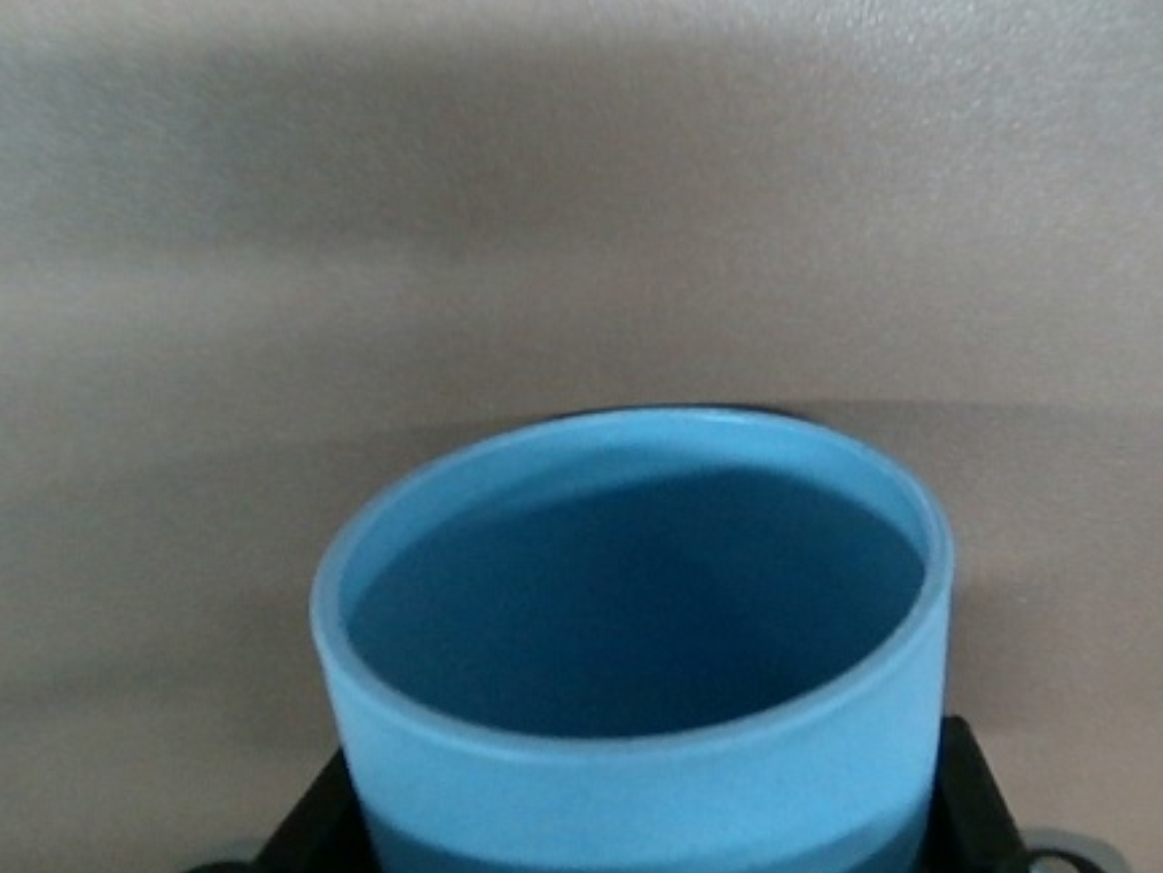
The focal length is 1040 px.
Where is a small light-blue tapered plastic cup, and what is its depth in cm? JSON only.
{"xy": [632, 646], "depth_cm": 16.8}
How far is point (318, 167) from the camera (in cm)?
14.9
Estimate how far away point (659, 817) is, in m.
0.10
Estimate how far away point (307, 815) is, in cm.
12.6
